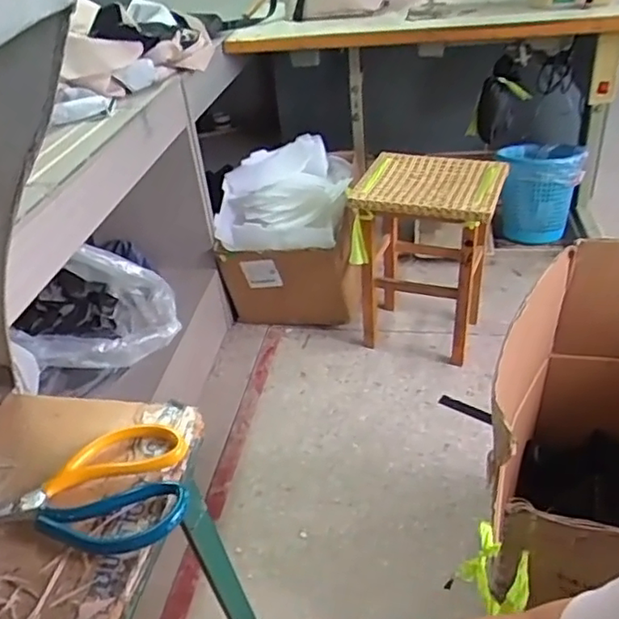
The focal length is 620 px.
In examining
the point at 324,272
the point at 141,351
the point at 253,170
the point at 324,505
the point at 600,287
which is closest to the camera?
the point at 600,287

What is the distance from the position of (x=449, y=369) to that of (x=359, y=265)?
38.1cm

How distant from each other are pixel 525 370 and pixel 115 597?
92.4cm

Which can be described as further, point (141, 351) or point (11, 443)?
point (141, 351)

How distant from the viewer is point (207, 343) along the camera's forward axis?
2.035 m

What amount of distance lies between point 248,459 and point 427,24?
3.936ft

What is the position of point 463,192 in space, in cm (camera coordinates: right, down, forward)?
(36.1, -27.4, 145.8)

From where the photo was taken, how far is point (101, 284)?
1281mm

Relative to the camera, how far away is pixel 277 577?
1238 mm

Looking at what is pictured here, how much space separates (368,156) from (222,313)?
87.2 cm

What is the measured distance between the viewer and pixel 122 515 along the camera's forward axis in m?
0.445

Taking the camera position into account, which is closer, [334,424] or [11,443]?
[11,443]

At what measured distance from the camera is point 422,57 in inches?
69.26

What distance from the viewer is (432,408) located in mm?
1585

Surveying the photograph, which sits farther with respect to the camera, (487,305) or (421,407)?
(487,305)

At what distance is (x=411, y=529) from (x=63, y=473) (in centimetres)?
98.6

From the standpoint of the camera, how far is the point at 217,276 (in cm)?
185.6

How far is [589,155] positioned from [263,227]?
1.123 meters

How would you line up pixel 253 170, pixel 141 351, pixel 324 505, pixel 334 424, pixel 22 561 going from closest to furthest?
pixel 22 561 < pixel 141 351 < pixel 324 505 < pixel 334 424 < pixel 253 170

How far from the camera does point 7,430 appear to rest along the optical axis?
0.527 metres

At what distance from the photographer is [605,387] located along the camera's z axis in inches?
45.48

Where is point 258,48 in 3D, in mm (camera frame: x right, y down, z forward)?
(-143, -727, 1734)

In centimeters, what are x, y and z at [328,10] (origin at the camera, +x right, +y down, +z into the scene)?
(5.3, -84.1, 175.0)
